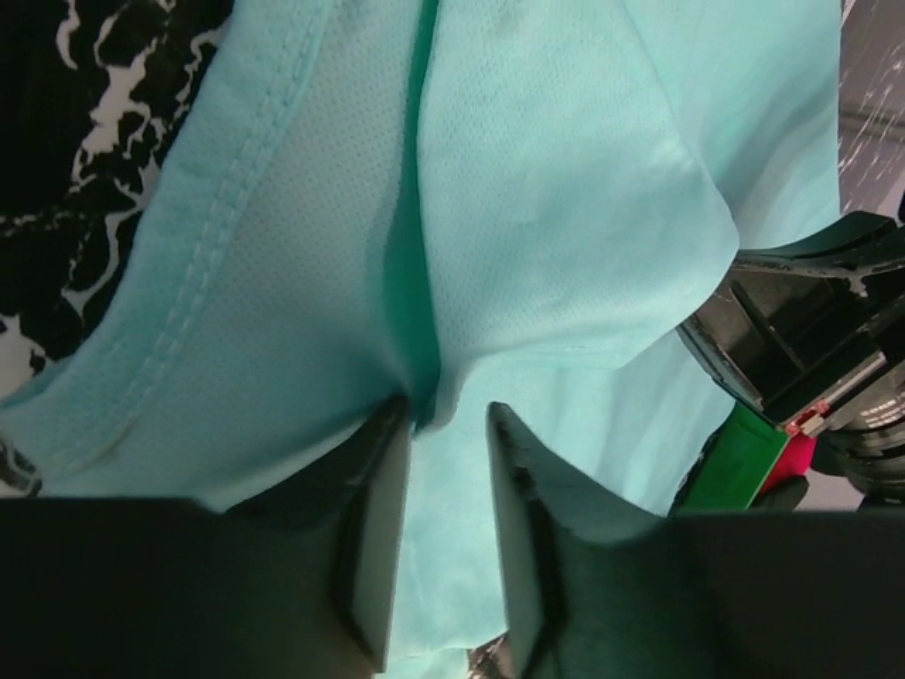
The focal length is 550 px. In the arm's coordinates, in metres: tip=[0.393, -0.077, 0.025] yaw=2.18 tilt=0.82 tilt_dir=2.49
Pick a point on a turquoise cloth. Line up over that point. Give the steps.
Turquoise cloth: pixel (460, 205)
Spot straight below the gripper: (415, 393)
Gap right in the image ~ 0.015 m
Gap up in the image ~ 0.052 m
Image right, in the arm's axes = (cos(yaw), sin(yaw)) = (cos(2.18), sin(2.18)) = (-0.572, 0.820)
Image up, in the arm's axes = (-sin(yaw), cos(yaw)) = (-0.820, -0.572)
Move = gap right * image right + gap up * image up = 0.015 * (-0.572, 0.820) + 0.052 * (-0.820, -0.572) = (-0.051, -0.017) m
Target = tip + move = (0.393, -0.077) + (-0.051, -0.017) = (0.342, -0.094) m
Distance to move = sqrt((-0.051)**2 + (-0.017)**2) = 0.054 m
Lined up before the move (within 0.02 m)? 0.054 >= 0.02, so no
